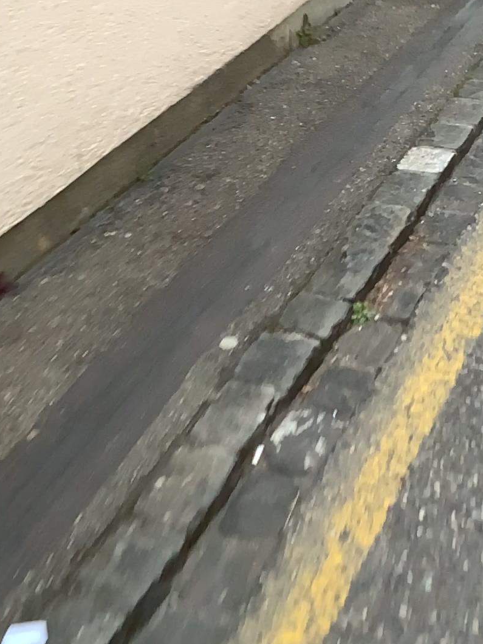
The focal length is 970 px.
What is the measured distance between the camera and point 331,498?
1659 mm

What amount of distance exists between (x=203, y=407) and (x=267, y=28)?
1622mm

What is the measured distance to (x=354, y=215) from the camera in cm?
231

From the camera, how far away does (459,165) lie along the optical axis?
251cm

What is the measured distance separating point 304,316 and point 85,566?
700 millimetres

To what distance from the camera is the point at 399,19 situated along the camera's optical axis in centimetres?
328

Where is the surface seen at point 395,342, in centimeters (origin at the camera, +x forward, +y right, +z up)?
(198, 31, -4)

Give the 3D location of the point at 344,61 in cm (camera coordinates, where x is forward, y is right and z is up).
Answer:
(305, 33, 84)

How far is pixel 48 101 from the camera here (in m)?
2.21

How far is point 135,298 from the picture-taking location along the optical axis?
213 centimetres

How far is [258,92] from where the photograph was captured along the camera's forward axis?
2925mm

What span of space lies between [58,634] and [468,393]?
0.82 metres

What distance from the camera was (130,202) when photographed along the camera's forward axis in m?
2.47

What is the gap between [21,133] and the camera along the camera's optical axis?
7.07ft

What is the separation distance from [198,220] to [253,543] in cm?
97

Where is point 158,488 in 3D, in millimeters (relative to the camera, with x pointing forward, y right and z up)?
(1701, -139, -280)
